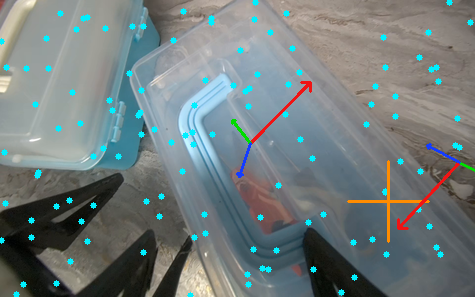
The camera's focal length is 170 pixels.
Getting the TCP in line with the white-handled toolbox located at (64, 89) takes 6.9 inches to the left and 2.4 inches up.
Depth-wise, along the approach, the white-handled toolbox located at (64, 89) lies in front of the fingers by 4.6 inches.
